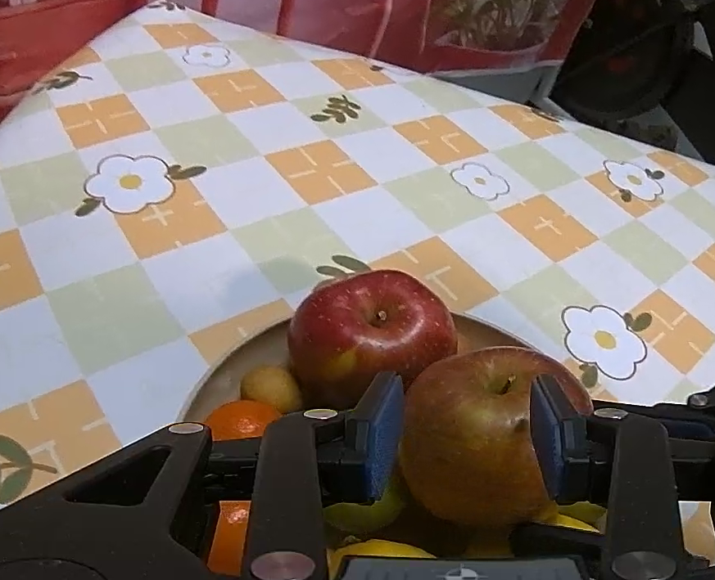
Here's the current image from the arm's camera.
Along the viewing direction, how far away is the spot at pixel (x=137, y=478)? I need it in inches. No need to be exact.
4 inches
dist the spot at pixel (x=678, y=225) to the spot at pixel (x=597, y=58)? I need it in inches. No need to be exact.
43 inches
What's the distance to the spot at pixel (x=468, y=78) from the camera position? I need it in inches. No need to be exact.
47 inches
